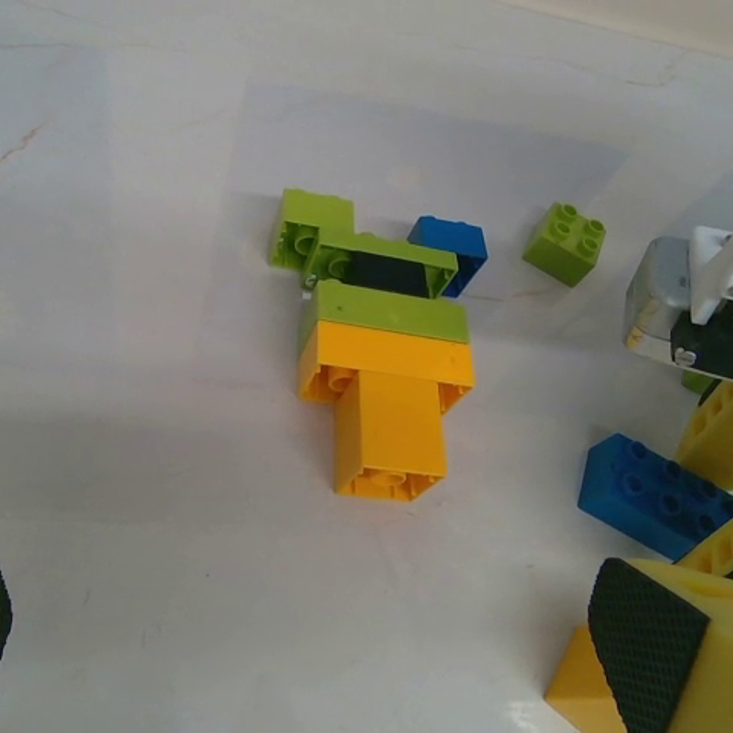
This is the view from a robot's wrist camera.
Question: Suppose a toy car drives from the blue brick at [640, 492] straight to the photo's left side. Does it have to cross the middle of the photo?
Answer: Yes.

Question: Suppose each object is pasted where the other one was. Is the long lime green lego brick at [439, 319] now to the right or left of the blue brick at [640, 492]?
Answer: Right.

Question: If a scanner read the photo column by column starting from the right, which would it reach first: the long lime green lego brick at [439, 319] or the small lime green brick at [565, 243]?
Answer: The small lime green brick.

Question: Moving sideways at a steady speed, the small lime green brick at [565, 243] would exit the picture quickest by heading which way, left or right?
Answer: Right.

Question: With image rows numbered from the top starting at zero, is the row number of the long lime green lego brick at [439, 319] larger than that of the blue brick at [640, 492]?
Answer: No.

